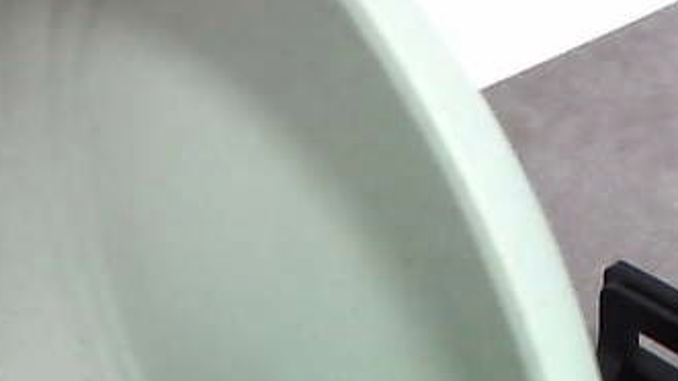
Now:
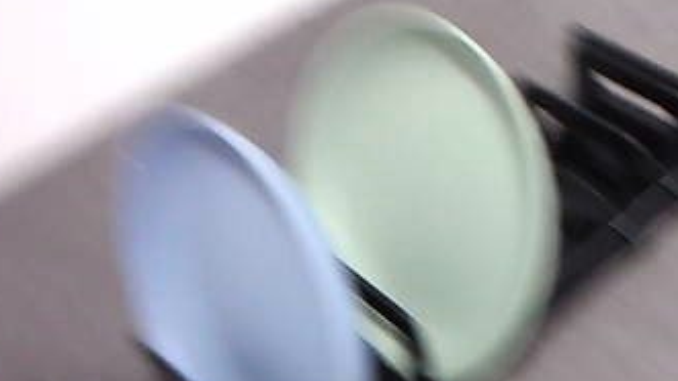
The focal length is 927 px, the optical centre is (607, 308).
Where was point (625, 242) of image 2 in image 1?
out of view
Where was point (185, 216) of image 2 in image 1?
out of view
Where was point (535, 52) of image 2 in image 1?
hidden
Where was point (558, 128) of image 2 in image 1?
out of view
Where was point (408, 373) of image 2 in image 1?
out of view
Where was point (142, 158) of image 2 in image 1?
out of view
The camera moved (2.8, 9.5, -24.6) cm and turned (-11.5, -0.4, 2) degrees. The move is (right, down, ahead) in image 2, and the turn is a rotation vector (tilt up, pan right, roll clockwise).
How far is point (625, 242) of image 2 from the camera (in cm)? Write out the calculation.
Match in image 1: out of view, so can't triangulate
Estimated depth ≈ 59.8 cm
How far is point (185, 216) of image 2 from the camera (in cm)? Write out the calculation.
Match in image 1: out of view, so can't triangulate
Estimated depth ≈ 50.4 cm
